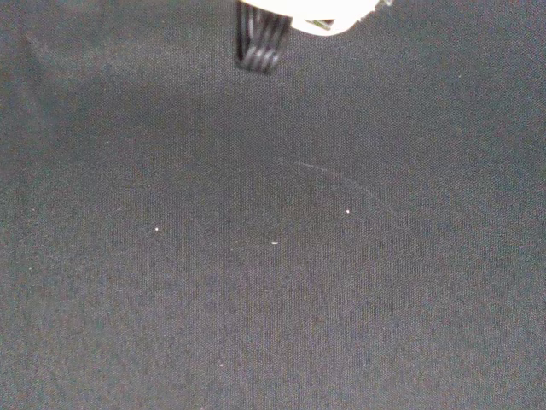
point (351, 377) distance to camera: 23.7 centimetres
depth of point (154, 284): 23.5 centimetres
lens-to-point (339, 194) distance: 22.9 centimetres
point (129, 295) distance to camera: 23.5 centimetres
